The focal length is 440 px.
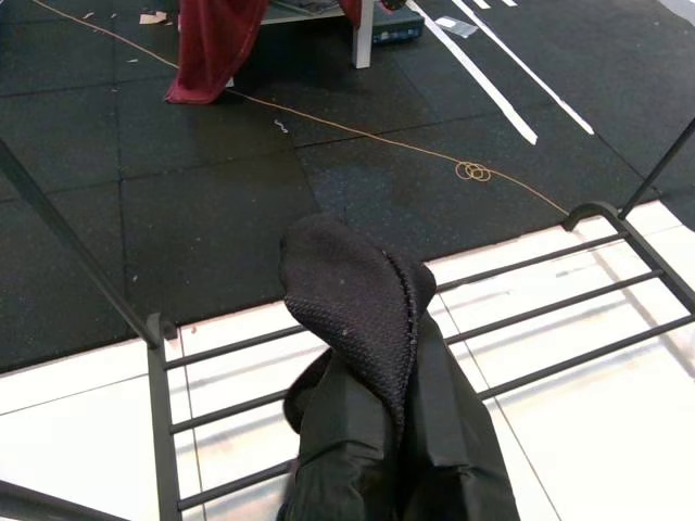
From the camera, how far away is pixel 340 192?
1.066 metres

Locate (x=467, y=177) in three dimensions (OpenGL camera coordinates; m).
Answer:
(0.298, 0.209, -1.123)

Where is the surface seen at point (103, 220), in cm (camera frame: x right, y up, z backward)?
(-55.4, 8.6, -97.7)

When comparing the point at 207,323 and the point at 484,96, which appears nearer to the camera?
the point at 207,323

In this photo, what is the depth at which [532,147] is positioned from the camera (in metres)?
1.213

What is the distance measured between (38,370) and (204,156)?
23.49 inches

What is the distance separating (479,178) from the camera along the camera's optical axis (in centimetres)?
112.3

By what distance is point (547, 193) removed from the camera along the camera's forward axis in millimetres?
1109

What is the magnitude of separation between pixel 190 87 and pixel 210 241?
1.775ft

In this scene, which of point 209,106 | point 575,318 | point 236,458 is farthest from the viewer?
point 209,106

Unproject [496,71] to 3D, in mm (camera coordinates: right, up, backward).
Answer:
(474, 614, -1425)

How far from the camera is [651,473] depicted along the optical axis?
0.746m

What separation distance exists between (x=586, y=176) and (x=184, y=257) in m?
1.029

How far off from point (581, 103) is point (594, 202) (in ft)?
1.791

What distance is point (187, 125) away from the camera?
3.874 feet

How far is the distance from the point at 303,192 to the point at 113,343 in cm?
51.8

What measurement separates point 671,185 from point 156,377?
1.317m

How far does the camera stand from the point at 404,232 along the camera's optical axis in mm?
1005

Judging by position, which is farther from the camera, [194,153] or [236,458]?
[194,153]

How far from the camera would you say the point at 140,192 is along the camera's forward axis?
1.031 m

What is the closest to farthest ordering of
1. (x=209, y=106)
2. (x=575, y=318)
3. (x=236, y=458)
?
1. (x=236, y=458)
2. (x=575, y=318)
3. (x=209, y=106)

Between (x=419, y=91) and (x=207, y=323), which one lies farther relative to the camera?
(x=419, y=91)

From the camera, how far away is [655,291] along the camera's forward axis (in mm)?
968
